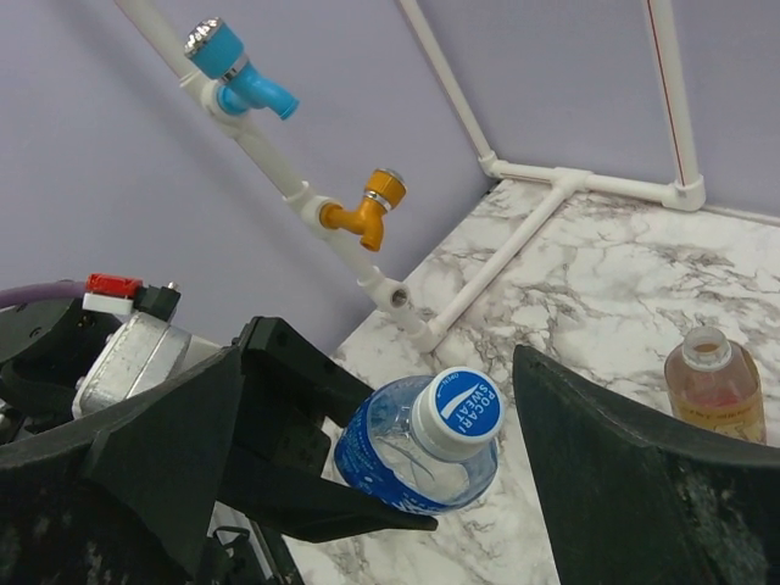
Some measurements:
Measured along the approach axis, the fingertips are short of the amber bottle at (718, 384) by 0.09 m.
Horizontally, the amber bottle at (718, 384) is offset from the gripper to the right.
